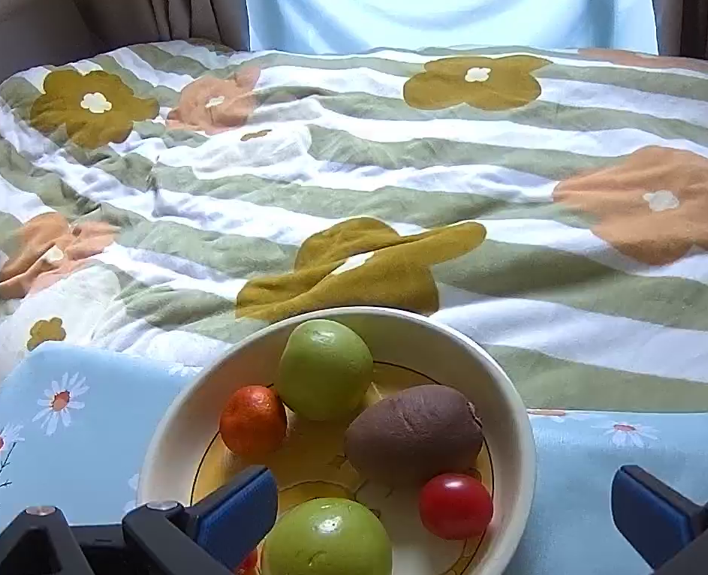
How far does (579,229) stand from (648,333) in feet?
0.542

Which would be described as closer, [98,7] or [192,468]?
[192,468]

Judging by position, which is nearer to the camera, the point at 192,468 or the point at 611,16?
the point at 192,468

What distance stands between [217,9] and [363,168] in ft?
3.165

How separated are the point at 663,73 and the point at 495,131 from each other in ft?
1.285

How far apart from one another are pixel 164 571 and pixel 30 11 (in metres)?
1.733

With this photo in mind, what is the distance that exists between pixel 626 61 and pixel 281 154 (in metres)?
0.694

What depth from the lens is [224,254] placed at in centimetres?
78.6

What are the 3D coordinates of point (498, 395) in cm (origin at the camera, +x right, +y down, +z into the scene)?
(6.8, 5.1, 25.8)

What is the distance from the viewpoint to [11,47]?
1.221 metres

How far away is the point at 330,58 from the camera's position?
3.845 ft

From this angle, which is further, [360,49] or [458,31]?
[360,49]

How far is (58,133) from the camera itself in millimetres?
1081

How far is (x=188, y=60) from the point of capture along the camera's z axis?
54.09 inches

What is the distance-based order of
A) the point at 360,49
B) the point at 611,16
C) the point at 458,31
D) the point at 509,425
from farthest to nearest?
the point at 360,49 → the point at 458,31 → the point at 611,16 → the point at 509,425

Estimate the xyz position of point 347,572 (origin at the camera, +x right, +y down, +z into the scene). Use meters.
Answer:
(-0.005, 0.109, 0.196)

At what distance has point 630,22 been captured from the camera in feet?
3.960

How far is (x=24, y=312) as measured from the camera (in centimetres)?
77.1

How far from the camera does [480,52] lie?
107.7 centimetres

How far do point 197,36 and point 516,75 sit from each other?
1.009m

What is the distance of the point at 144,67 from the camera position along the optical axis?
1336 millimetres

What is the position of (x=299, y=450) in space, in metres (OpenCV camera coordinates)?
(-0.031, 0.086, 0.291)

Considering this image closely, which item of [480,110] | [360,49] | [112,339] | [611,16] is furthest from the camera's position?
[360,49]
